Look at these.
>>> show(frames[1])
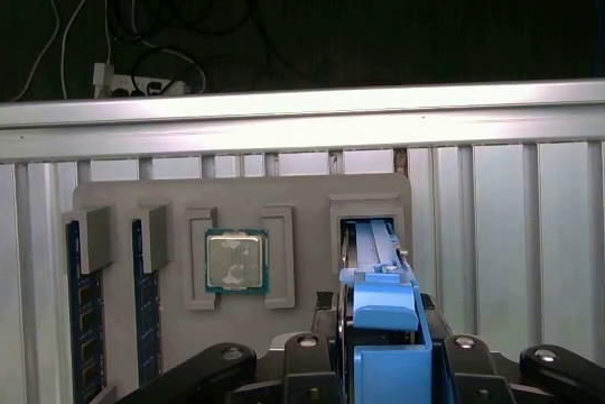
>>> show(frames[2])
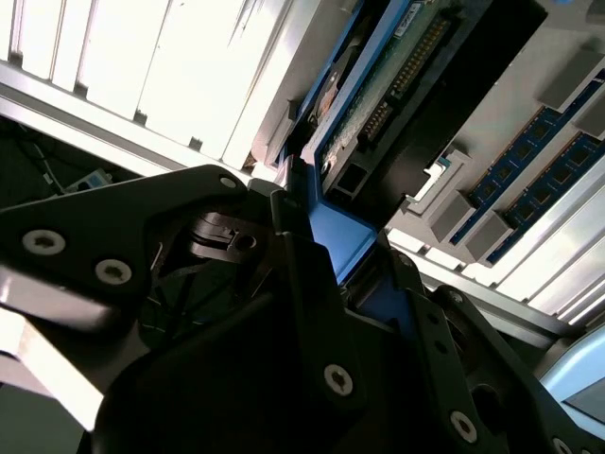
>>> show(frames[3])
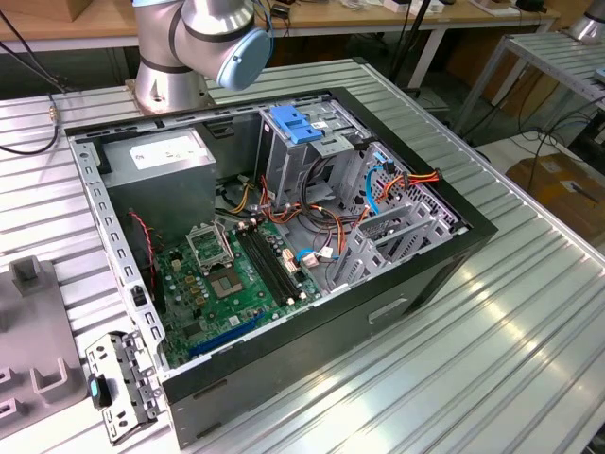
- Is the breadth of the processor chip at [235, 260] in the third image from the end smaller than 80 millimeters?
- Yes.
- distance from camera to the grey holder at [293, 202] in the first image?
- That's 267 millimeters.
